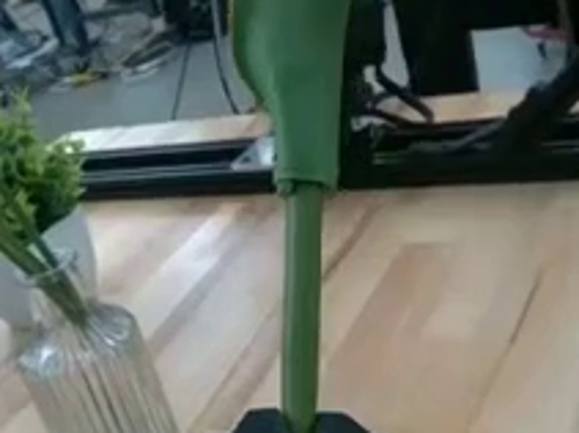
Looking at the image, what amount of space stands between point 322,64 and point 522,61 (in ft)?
2.690

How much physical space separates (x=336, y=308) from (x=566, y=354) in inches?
5.86

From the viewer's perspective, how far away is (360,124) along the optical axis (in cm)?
72.2

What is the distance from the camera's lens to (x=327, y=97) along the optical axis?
0.123 m

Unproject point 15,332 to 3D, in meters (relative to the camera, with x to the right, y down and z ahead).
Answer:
(-0.209, 0.089, 0.657)

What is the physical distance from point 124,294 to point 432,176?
25.4cm

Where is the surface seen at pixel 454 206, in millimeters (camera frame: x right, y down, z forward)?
(122, -6, 683)

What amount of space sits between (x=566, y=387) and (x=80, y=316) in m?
0.255

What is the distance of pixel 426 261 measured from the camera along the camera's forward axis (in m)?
0.618

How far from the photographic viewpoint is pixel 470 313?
0.551 meters

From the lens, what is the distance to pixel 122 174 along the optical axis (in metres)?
0.847

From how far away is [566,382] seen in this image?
478mm

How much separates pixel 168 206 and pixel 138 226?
0.039 m

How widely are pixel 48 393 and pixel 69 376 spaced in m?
0.015

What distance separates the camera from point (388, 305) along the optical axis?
577 millimetres

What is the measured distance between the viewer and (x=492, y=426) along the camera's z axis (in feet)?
1.502

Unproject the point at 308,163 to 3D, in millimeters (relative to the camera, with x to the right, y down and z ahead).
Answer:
(2, -7, 122)

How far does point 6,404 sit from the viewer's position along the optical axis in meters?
0.571
